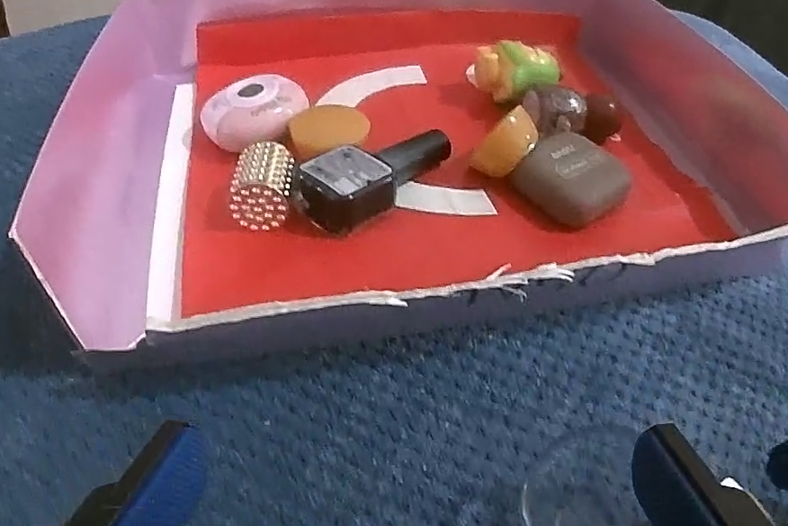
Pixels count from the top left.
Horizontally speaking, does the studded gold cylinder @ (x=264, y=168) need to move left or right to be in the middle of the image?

right

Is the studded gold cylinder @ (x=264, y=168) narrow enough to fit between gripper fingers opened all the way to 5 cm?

Yes.

